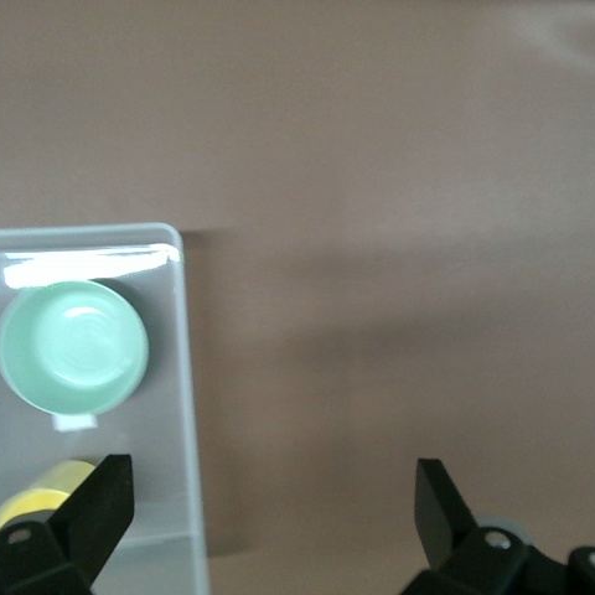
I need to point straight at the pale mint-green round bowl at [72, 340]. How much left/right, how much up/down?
21.1 cm left, then 0.1 cm up
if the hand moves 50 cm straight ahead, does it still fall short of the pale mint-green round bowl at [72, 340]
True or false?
false
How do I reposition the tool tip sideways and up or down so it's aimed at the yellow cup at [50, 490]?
19.5 cm left, then 10.7 cm down
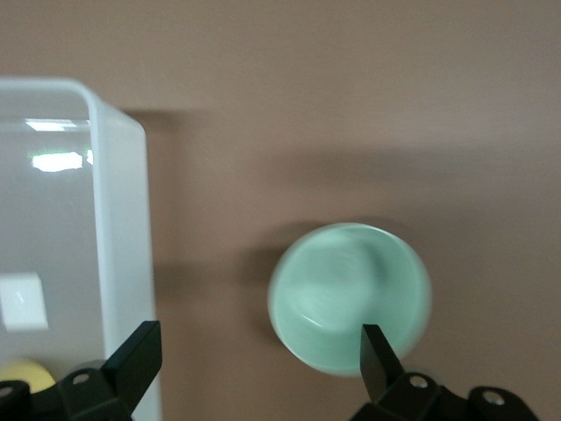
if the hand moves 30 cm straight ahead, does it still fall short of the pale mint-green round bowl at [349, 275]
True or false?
false
